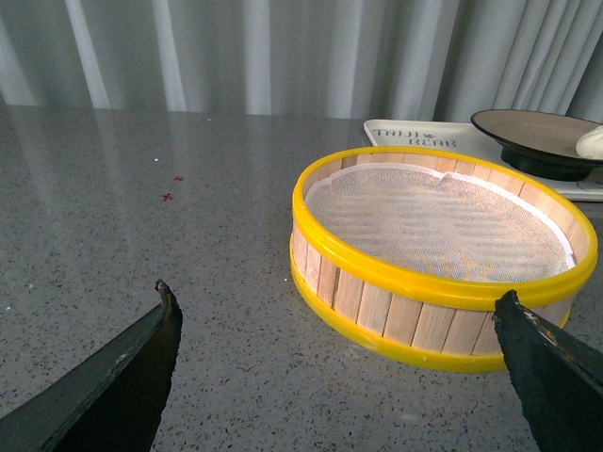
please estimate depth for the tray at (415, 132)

26.4 in

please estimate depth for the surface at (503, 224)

13.1 in

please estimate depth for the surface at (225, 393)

8.4 in

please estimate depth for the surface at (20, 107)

27.7 in

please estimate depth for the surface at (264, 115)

28.2 in

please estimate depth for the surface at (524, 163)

19.8 in

